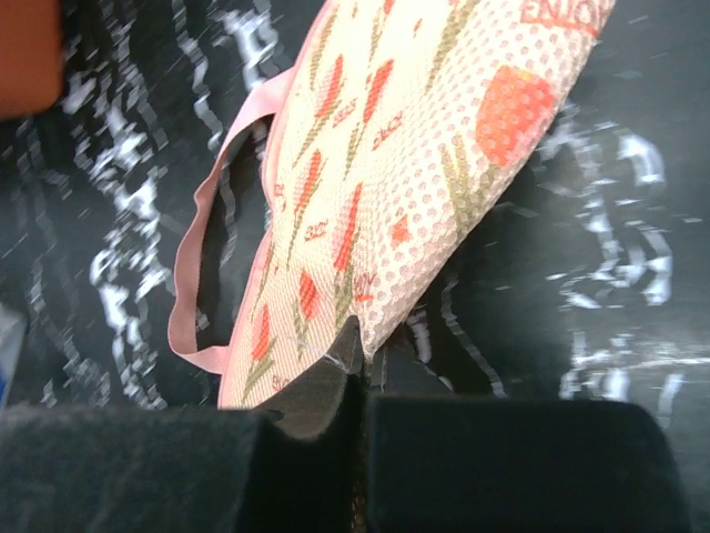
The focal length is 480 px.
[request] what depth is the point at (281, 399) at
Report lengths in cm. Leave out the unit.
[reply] 8.4
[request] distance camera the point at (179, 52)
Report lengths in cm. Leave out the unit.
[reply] 29.5
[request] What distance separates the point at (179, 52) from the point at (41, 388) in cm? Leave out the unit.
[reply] 23.9
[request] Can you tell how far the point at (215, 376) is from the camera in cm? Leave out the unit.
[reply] 29.1
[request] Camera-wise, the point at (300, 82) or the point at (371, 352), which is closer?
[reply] point at (371, 352)
